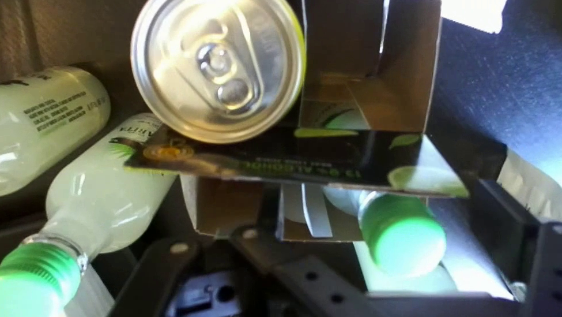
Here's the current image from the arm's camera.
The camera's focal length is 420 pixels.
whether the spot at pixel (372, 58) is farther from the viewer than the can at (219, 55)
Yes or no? Yes.
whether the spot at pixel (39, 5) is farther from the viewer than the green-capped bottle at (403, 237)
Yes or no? Yes.
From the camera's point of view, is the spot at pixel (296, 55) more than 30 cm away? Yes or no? No.
